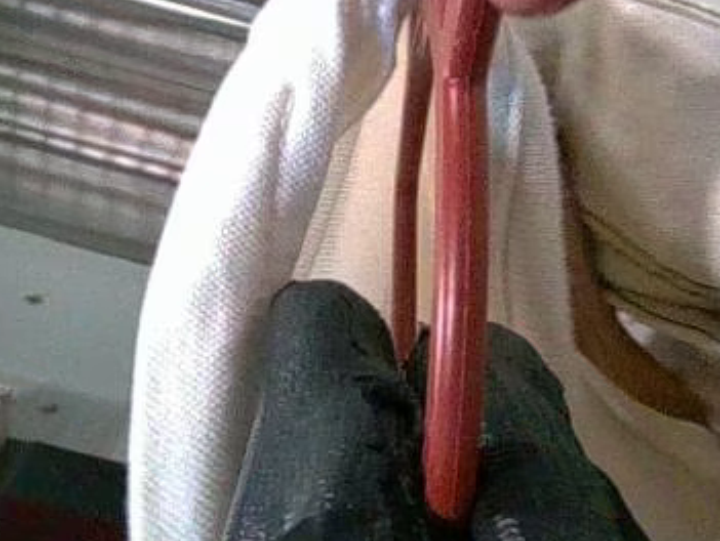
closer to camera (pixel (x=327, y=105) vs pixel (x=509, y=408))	Pixel (x=509, y=408).
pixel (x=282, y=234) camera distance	10.5 centimetres.
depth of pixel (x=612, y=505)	6.4 centimetres.
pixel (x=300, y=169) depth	10.8 centimetres.
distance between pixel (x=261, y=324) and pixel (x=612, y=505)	4.5 centimetres.
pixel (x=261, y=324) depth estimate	9.5 centimetres.
